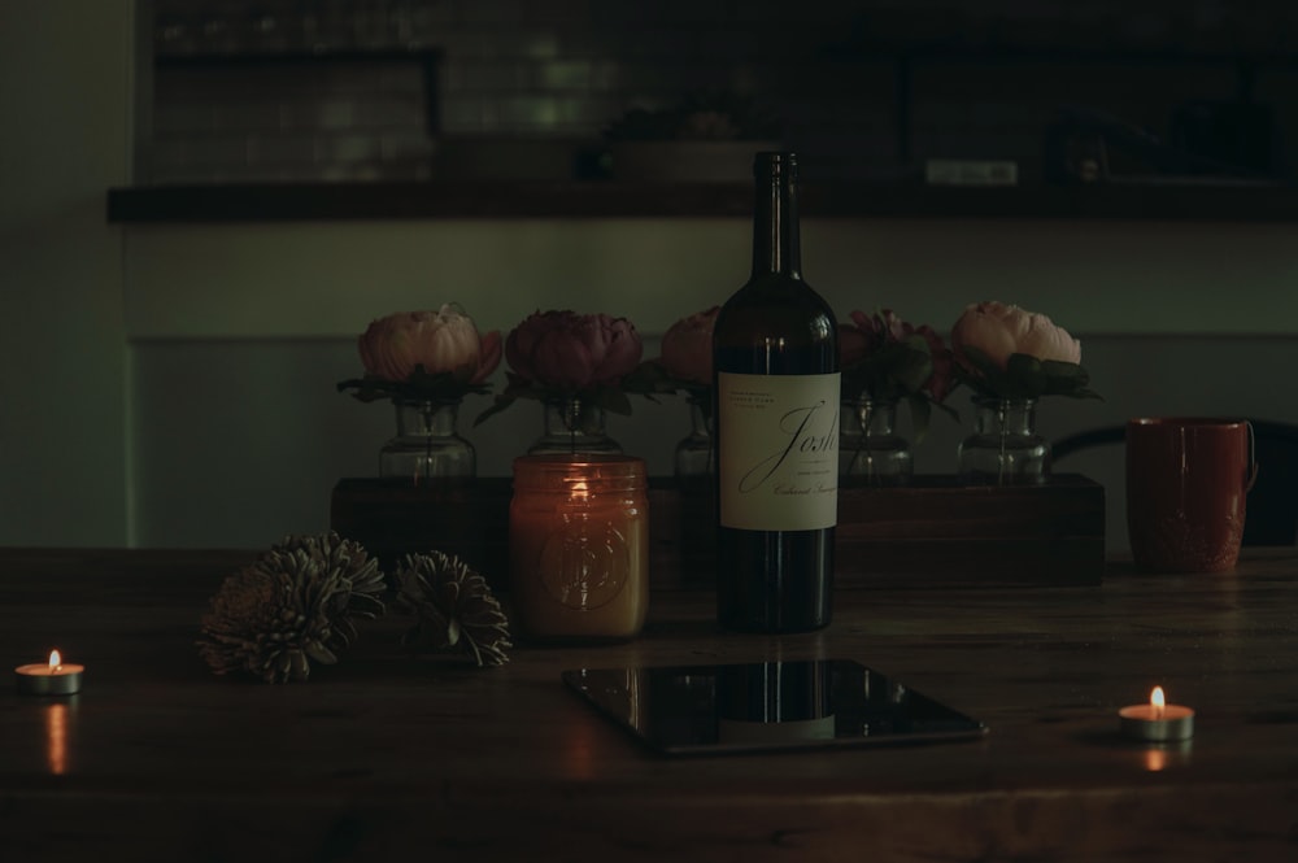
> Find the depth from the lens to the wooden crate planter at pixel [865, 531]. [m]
1.82
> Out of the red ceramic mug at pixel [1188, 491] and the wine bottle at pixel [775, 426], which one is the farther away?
red ceramic mug
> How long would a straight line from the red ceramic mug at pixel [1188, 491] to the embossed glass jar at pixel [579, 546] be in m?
0.54
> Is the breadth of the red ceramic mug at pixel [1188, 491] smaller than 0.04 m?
no
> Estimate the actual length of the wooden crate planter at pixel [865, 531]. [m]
0.54
